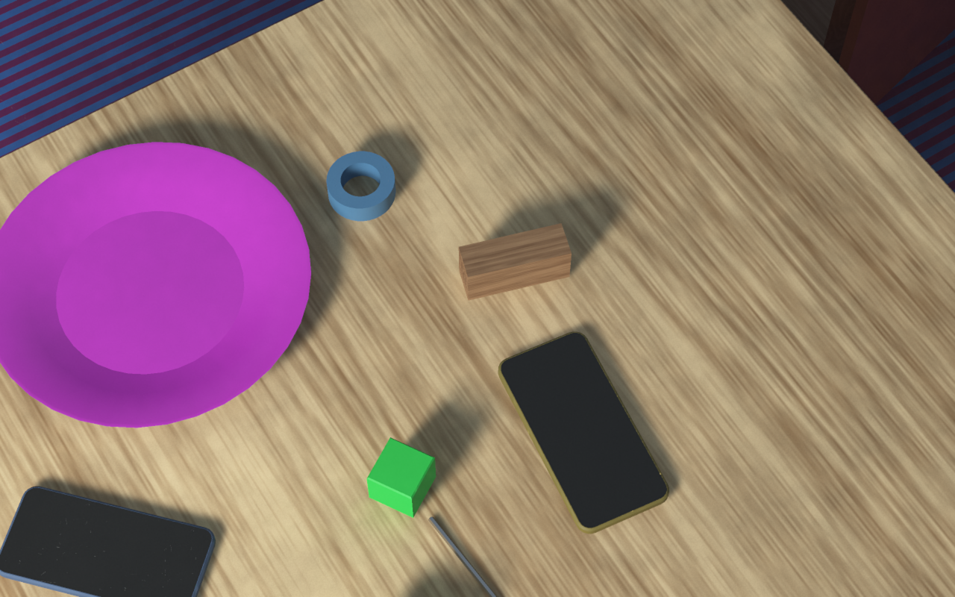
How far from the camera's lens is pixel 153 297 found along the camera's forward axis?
140.7cm

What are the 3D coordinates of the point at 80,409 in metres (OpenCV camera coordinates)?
(-0.294, 0.082, 1.342)

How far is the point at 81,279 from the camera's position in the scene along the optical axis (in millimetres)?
1415

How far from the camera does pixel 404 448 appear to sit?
1.31 meters

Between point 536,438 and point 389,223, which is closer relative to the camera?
point 536,438

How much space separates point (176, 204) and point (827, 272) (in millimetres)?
518

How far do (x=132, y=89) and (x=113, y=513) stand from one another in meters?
1.07

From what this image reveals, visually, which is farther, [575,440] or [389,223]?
[389,223]

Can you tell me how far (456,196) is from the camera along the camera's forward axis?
145.6 cm

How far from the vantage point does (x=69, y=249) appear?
4.682 feet

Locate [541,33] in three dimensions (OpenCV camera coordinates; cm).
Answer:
(5.4, -22.4, 153.6)

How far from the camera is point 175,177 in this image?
1450 millimetres

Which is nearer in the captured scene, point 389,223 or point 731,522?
point 731,522

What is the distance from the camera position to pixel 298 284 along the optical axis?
139.4cm

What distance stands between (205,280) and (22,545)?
24.9 cm

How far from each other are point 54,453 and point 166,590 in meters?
0.14

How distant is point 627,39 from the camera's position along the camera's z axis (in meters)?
1.53

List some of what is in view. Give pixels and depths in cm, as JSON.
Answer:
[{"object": "phone", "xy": [583, 432], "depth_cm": 134.5}]
